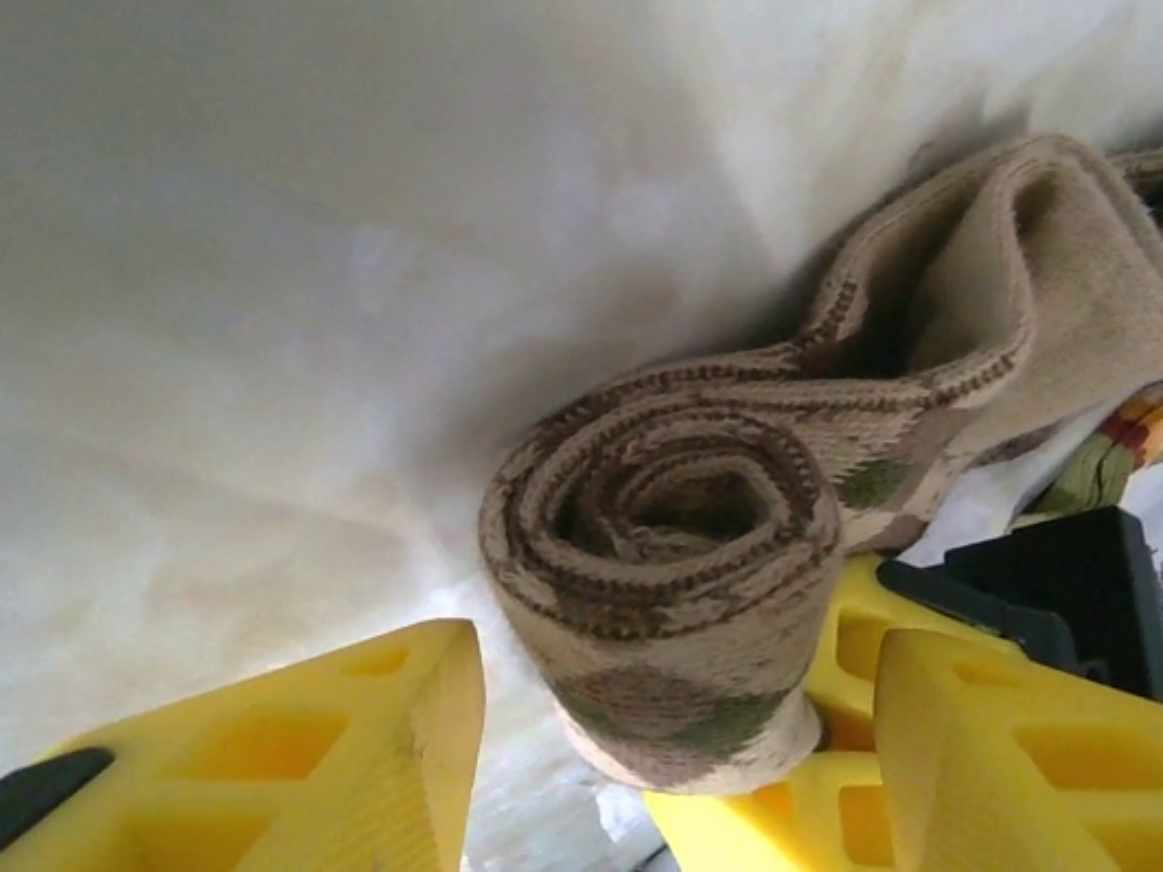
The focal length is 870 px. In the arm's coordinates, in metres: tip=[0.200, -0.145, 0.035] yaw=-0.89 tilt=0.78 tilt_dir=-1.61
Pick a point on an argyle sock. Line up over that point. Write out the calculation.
Argyle sock: at (666, 568)
Where the gripper would land: (680, 668)
Error right in the picture ≈ 0.001 m
Error up in the picture ≈ 0.020 m
Picture right, in the arm's axes = (cos(yaw), sin(yaw)) = (cos(-0.89), sin(-0.89)) = (0.629, -0.777)
Picture up, in the arm's axes = (-sin(yaw), cos(yaw)) = (0.777, 0.629)
Move = error right * picture right + error up * picture up = 0.001 * (0.629, -0.777) + 0.020 * (0.777, 0.629) = (0.016, 0.012) m
Target = tip + move = (0.200, -0.145) + (0.016, 0.012) = (0.216, -0.133) m
Distance to move = sqrt(0.016^2 + 0.012^2) = 0.02000 m
Lined up already (within 0.02 m)? 0.02000 >= 0.02, so no
